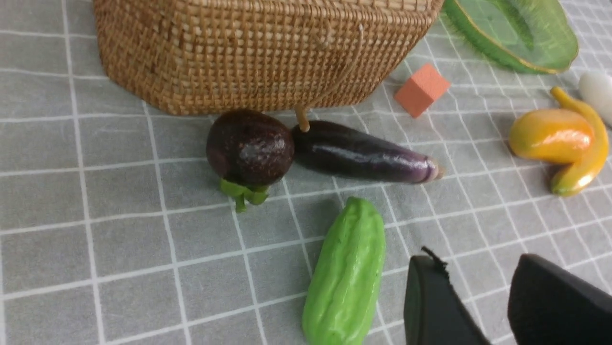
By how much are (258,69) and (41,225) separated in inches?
6.79

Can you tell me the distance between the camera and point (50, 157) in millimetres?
286

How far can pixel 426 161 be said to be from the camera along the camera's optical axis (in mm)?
391

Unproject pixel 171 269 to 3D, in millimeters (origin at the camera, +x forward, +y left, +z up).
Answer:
(286, 91, -60)

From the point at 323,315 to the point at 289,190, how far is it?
0.366ft

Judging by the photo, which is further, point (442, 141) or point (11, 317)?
point (442, 141)

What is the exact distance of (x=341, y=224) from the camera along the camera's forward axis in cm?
31.9

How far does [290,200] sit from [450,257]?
0.16m

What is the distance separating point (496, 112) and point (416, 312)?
0.47 m

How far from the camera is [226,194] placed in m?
0.31

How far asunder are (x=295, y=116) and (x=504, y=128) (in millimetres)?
273

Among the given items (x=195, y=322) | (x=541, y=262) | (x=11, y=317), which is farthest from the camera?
(x=195, y=322)

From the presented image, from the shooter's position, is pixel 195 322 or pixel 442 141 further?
pixel 442 141

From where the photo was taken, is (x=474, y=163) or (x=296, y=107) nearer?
(x=296, y=107)

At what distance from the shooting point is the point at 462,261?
401 millimetres

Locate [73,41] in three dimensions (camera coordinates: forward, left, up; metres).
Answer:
(0.331, 0.180, 0.104)

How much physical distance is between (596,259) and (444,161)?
0.678ft

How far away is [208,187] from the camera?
32.4cm

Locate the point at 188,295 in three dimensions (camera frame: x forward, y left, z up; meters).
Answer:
(0.283, 0.079, -0.077)

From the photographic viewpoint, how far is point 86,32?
34.0 cm

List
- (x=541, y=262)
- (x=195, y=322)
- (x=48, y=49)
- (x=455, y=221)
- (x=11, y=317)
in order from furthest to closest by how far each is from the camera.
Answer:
1. (x=455, y=221)
2. (x=48, y=49)
3. (x=195, y=322)
4. (x=11, y=317)
5. (x=541, y=262)

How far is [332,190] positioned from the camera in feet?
1.21

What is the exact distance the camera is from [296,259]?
1.074 feet
